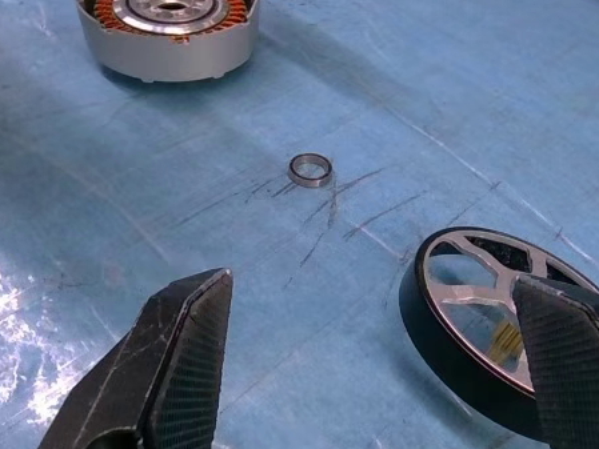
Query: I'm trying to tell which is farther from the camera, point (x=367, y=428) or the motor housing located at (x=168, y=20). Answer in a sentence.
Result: Out of point (x=367, y=428) and the motor housing located at (x=168, y=20), the one further from the camera is the motor housing located at (x=168, y=20).
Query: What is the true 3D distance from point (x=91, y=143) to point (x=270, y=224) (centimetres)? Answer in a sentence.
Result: The estimated distance from point (x=270, y=224) to point (x=91, y=143) is 9.5 cm.
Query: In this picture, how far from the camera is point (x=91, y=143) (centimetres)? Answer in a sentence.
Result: The camera is separated from point (x=91, y=143) by 24.5 cm.
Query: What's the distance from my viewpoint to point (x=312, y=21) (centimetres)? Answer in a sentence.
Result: In camera coordinates, point (x=312, y=21) has a depth of 34.2 cm.
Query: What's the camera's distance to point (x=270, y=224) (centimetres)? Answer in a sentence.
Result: The camera depth at point (x=270, y=224) is 22.0 cm.
